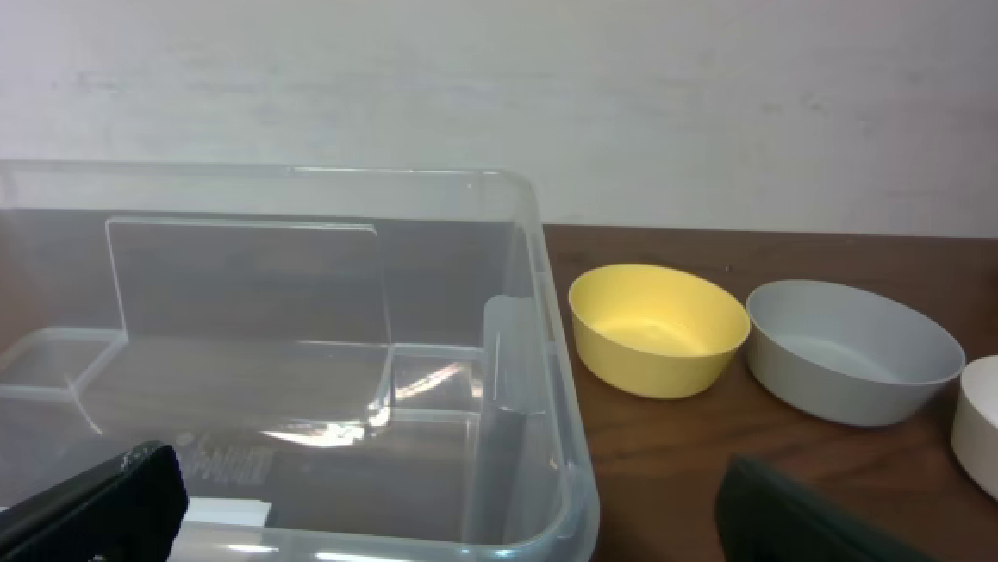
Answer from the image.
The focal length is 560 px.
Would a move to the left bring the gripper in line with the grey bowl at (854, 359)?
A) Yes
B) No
B

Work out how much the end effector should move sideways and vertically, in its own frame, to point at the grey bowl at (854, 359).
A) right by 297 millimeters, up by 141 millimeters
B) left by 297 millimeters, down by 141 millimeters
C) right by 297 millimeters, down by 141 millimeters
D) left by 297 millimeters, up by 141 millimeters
C

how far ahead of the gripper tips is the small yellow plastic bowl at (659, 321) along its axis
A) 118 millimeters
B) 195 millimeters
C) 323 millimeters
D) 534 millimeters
C

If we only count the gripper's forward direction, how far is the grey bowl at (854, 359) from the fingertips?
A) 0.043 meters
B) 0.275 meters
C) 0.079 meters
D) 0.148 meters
B

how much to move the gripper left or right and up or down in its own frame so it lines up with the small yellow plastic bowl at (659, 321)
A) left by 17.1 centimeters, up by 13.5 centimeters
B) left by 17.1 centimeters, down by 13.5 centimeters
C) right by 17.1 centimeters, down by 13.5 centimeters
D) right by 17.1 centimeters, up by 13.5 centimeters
C

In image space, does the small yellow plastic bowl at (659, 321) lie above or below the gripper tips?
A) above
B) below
A

